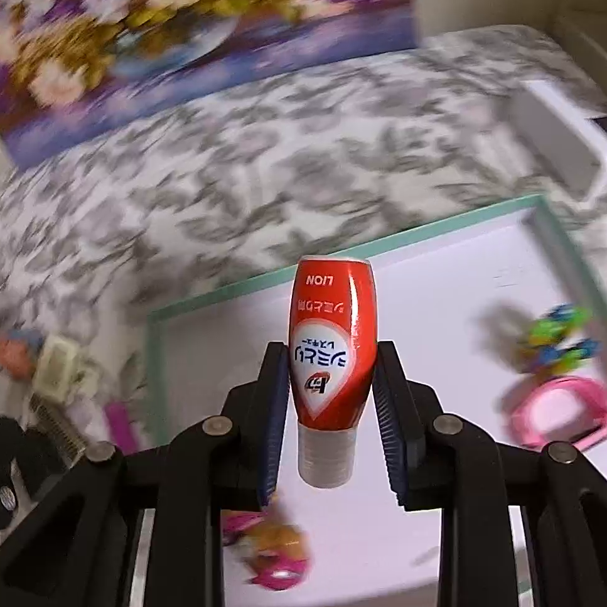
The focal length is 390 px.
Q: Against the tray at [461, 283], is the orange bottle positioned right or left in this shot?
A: left
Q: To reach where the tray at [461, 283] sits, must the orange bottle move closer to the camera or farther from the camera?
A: farther
